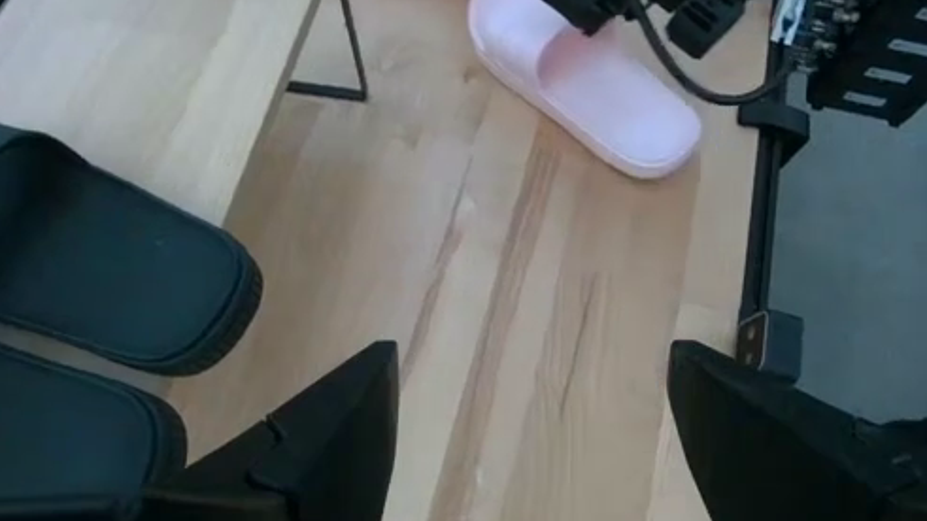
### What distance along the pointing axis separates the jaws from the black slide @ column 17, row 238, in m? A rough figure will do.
Around 0.17 meters.

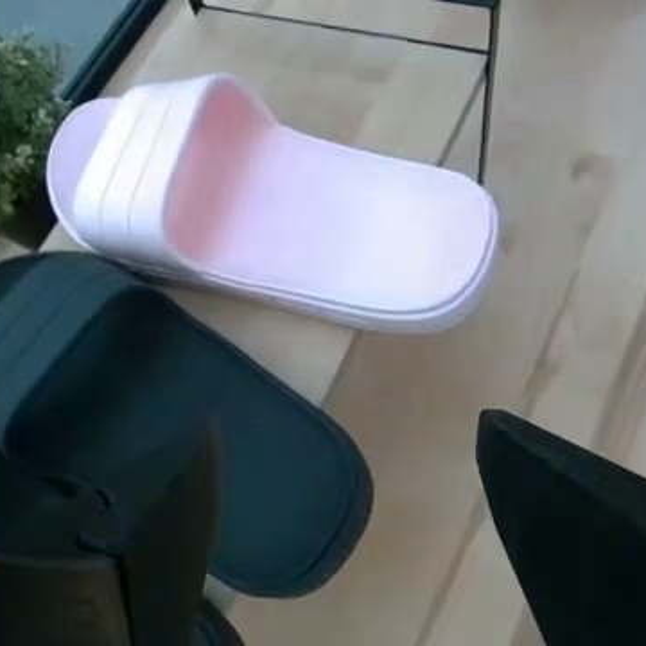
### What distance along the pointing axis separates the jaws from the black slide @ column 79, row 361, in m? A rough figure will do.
Around 0.09 meters.

